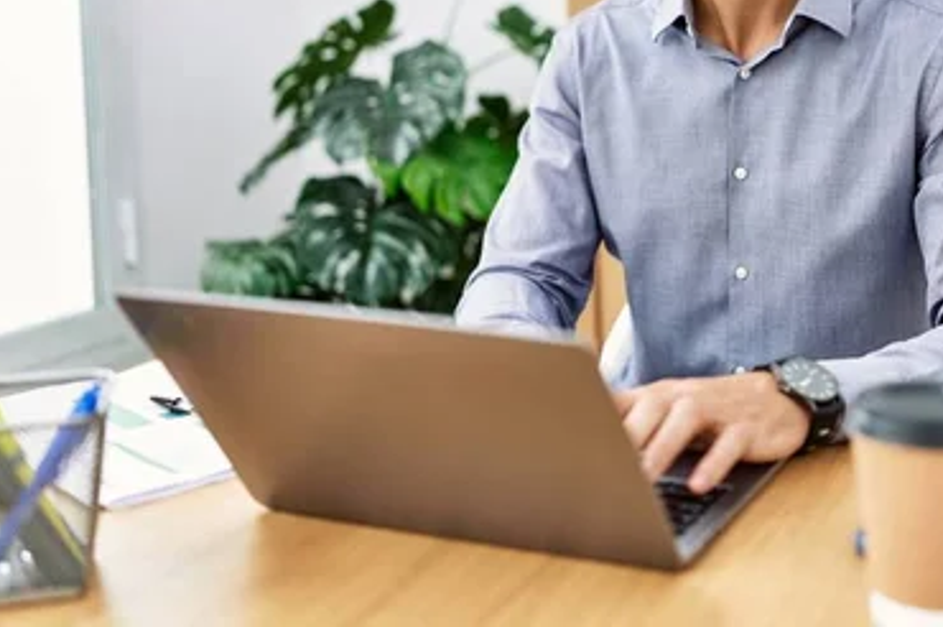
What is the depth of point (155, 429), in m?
1.103
